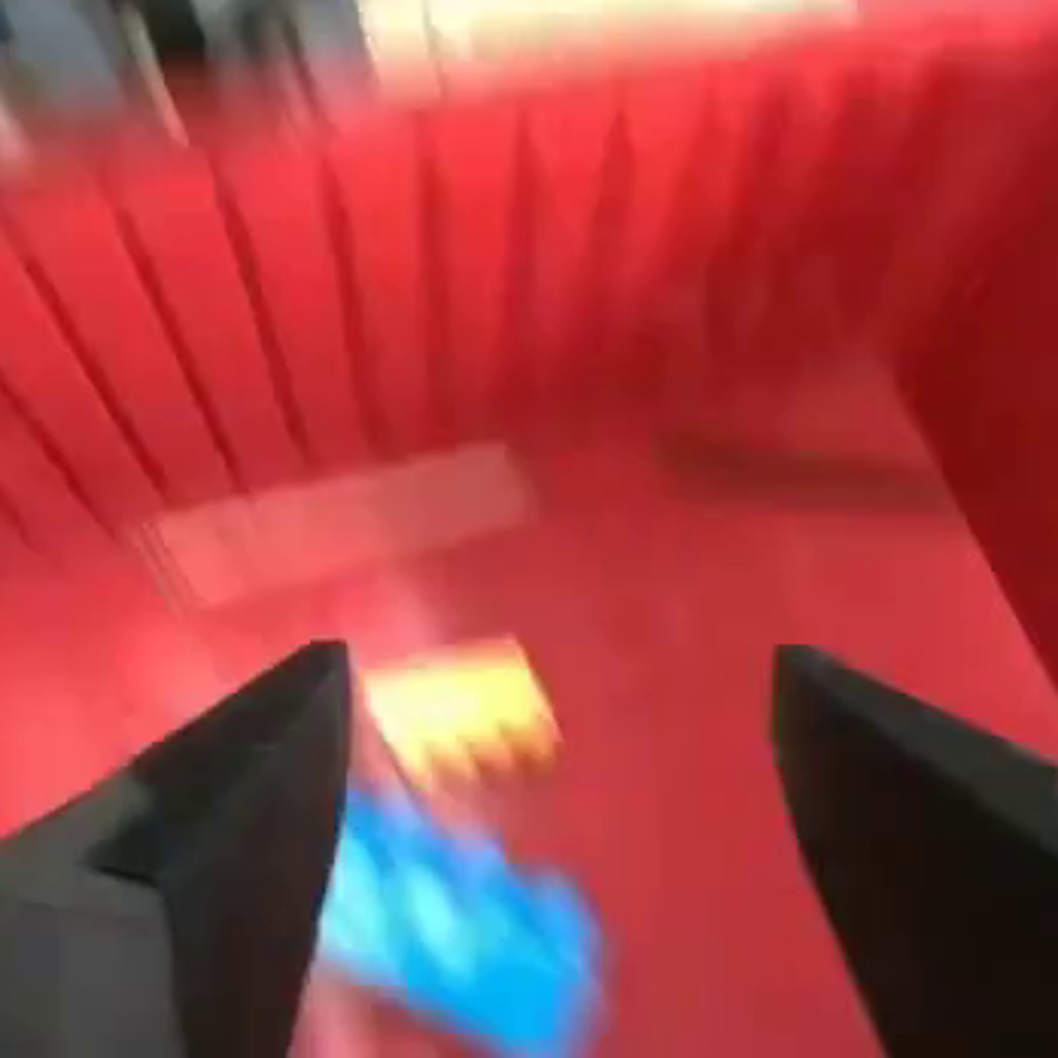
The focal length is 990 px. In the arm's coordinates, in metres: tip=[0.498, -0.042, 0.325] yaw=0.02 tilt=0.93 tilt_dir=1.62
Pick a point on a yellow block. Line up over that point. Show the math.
Yellow block: at (457, 709)
Going straight down, the gripper lands at: (542, 997)
Error right in the picture ~ -0.031 m
Error up in the picture ~ 0.109 m
Picture right, in the arm's axes = (cos(yaw), sin(yaw)) = (cos(0.02), sin(0.02)) = (1.000, 0.020)
Picture up, in the arm's axes = (-sin(yaw), cos(yaw)) = (-0.020, 1.000)
Move = error right * picture right + error up * picture up = -0.031 * (1.000, 0.020) + 0.109 * (-0.020, 1.000) = (-0.033, 0.108) m
Goal = tip + move = (0.498, -0.042) + (-0.033, 0.108) = (0.465, 0.066) m
Distance to move = sqrt((-0.033)**2 + 0.108**2) = 0.113 m
Lined up already (within 0.02 m)? 0.113 >= 0.02, so no
